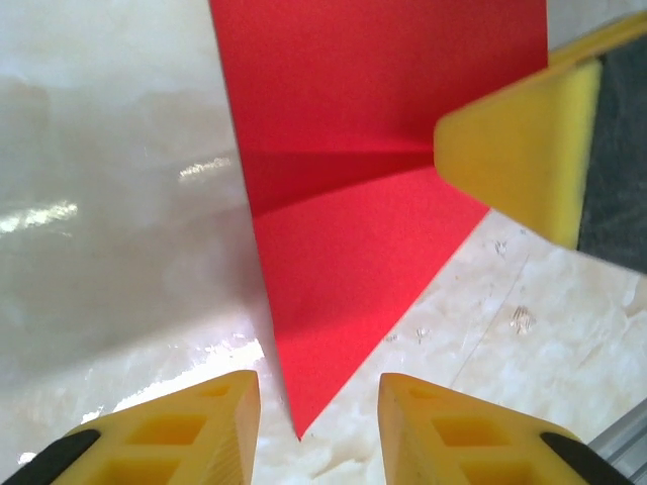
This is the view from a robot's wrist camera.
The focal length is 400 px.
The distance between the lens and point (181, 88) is 12 cm.
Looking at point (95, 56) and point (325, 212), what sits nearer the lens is point (95, 56).
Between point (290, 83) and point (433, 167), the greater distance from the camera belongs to point (433, 167).
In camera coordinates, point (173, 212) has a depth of 12 cm.
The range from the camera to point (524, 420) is 7 cm.
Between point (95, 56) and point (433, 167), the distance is 12 cm.
